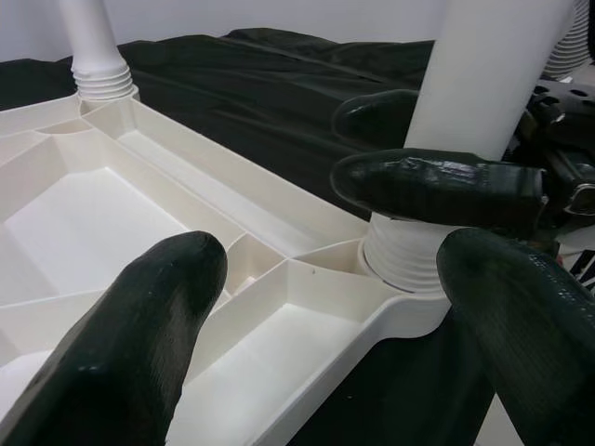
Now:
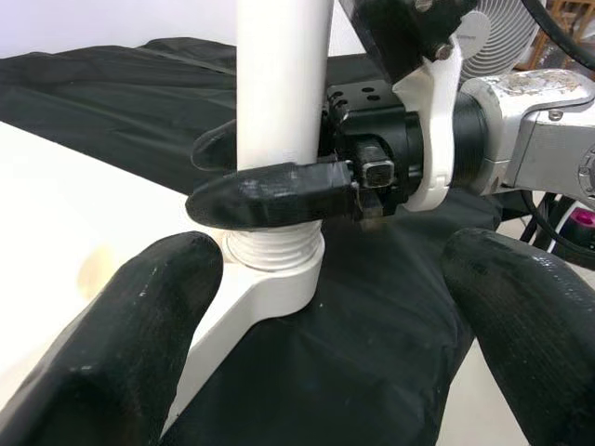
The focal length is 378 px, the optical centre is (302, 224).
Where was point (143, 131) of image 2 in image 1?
[236, 109]
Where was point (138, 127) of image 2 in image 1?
[232, 106]
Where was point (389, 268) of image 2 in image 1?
hidden
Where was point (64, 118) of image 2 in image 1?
[169, 96]
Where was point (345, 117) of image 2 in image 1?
moved
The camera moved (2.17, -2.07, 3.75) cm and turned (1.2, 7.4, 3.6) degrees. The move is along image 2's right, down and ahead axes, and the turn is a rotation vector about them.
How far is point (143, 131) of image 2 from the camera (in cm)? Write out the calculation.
In image 1: (236, 109)
Lens distortion: small
Corrected for the turn = (236, 109) rotated by (-1.2, -7.4, -3.6) degrees = (178, 120)
Disparity in x = 178 − 143 = 35 px
Pixels from centre = 178 − 302 = -124 px
Depth = (focal length × move right − pixels from centre × move ahead) ÷ disparity = (378 × 2.17 − (-124) × 3.75) ÷ 35 = (820.26 − (-465)) ÷ 35 = 1285.26 ÷ 35 = 36.7 cm
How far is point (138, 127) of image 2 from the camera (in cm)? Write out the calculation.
In image 1: (232, 106)
Lens distortion: small
Corrected for the turn = (232, 106) rotated by (-1.2, -7.4, -3.6) degrees = (173, 117)
Disparity in x = 173 − 138 = 35 px
Pixels from centre = 173 − 302 = -129 px
Depth = (focal length × move right − pixels from centre × move ahead) ÷ disparity = (378 × 2.17 − (-129) × 3.75) ÷ 35 = (820.26 − (-483.75)) ÷ 35 = 1304.01 ÷ 35 = 37.3 cm
